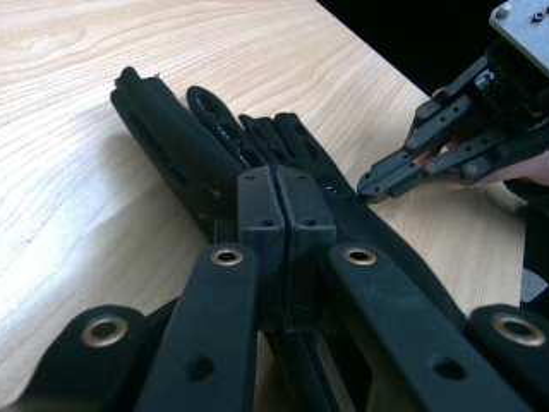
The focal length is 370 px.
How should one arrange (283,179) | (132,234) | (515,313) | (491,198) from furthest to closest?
1. (491,198)
2. (132,234)
3. (283,179)
4. (515,313)

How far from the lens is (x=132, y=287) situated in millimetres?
163

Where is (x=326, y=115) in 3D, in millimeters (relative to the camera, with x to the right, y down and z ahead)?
(43, -76, 318)

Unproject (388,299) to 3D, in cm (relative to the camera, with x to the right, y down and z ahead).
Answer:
(1.9, 1.6, 6.6)

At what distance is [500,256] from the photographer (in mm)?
327

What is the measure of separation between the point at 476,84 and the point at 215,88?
172 mm

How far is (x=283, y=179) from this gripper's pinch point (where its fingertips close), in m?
0.016

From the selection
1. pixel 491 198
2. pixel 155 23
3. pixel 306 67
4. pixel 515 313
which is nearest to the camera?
pixel 515 313

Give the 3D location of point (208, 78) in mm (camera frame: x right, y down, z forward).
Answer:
(-49, -94, 271)

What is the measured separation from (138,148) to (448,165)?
0.188 meters

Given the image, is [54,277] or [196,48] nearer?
[54,277]

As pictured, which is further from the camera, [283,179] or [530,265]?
[530,265]

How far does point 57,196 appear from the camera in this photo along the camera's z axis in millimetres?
168

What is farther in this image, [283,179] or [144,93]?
[144,93]

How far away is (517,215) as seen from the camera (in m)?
0.384

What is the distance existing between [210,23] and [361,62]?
17.8cm

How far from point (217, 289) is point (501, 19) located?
0.215 meters

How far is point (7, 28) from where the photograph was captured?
0.206m

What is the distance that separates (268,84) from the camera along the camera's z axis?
0.303m

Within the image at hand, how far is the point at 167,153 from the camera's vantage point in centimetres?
18.1

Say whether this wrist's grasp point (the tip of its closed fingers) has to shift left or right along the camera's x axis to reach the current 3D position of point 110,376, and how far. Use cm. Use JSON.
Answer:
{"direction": "left", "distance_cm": 2.4}

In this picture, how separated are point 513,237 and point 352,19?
35.0cm

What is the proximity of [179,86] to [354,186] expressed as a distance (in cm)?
14.4

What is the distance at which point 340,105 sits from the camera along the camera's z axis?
1.111 feet

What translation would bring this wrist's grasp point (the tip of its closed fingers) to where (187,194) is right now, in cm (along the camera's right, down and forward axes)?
(-4.3, -0.7, 6.4)

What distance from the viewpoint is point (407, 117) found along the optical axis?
1.279ft

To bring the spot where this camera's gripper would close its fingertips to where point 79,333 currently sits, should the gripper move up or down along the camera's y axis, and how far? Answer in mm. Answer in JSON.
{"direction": "down", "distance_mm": 18}
